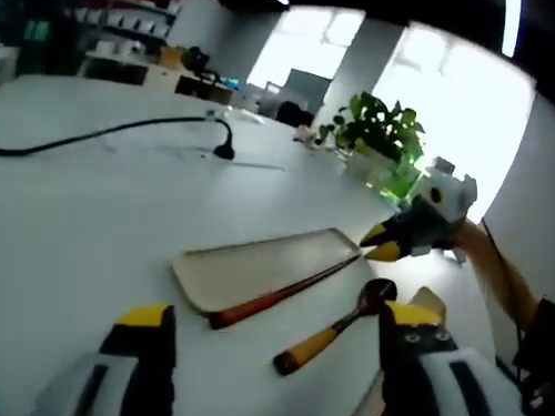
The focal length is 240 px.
**Question:** Does pixel (460,194) sit beyond the 20 centimeters mark from the camera? Yes or no?
**Answer:** yes

**Question:** Which is closer to the camera if you compare pixel (411,311) and pixel (225,203)?
**Answer:** Pretty sure it's pixel (411,311).

**Question:** Tell me the distance from the viewpoint to pixel (162,77). Answer in centimetres.
**Answer:** The camera is 199.2 centimeters from pixel (162,77).

